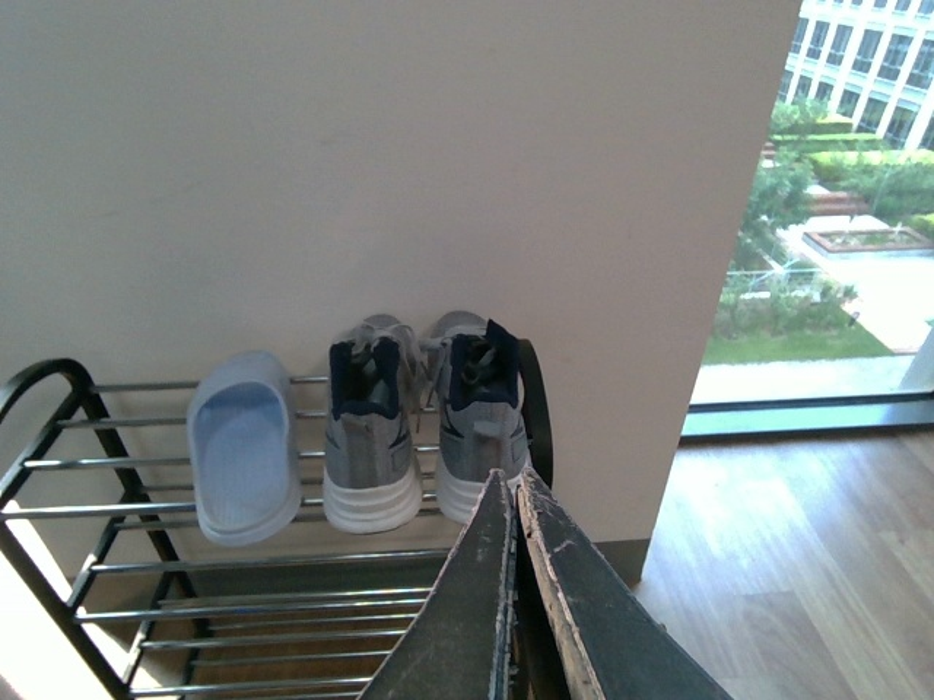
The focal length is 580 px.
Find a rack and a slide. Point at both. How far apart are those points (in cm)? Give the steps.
Rack: at (88, 439), depth ≈ 63.5 cm
Slide: at (244, 460), depth ≈ 50.5 cm
Gap in the image plane ≈ 22.4 cm
Depth gap = 63.5 − 50.5 = 13.0 cm
Straight-line distance = √(gap in the image plane² + depth gap²) = √(22.4² + 13.0²) = 25.9 cm
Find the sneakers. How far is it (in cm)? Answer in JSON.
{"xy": [368, 439], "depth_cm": 42.7}
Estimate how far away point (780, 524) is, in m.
1.123
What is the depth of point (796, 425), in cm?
137.1
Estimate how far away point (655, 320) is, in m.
0.640
